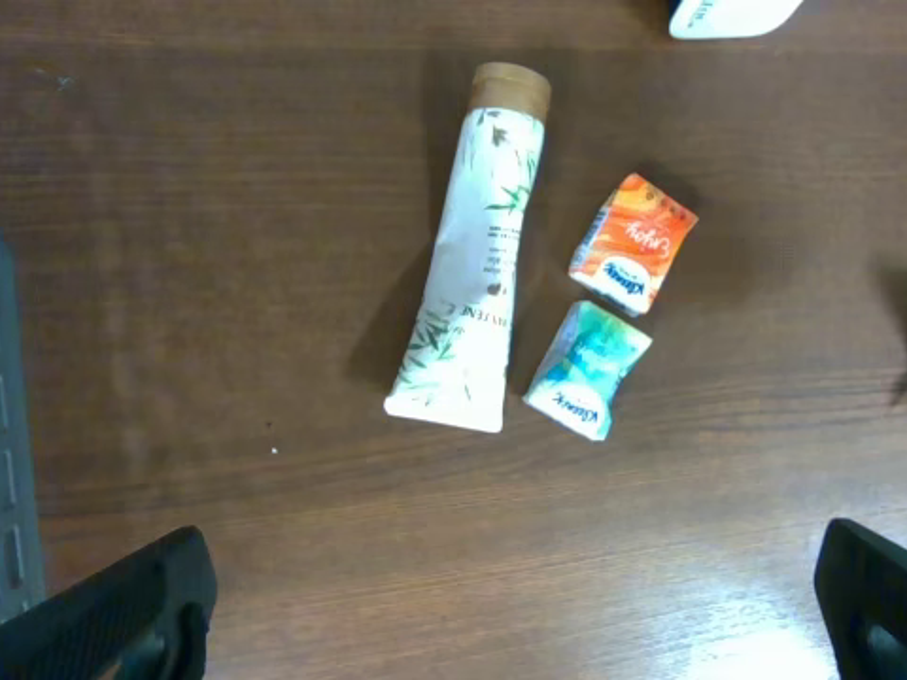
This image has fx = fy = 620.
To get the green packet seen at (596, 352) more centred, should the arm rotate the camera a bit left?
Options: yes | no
no
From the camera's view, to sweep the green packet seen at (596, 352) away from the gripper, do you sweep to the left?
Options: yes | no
no
